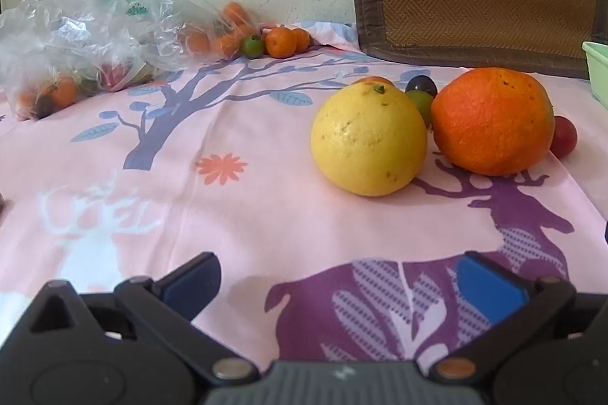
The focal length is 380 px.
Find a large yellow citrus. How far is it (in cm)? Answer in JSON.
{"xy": [369, 136], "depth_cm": 18.3}
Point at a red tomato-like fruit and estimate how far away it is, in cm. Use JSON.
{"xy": [564, 140], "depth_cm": 23.1}
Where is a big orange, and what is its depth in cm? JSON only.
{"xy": [493, 117], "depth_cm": 18.8}
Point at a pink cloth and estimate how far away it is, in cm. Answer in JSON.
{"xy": [141, 179], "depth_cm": 21.8}
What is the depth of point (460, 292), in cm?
15.3
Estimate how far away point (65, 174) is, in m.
0.222
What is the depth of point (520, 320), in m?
0.070
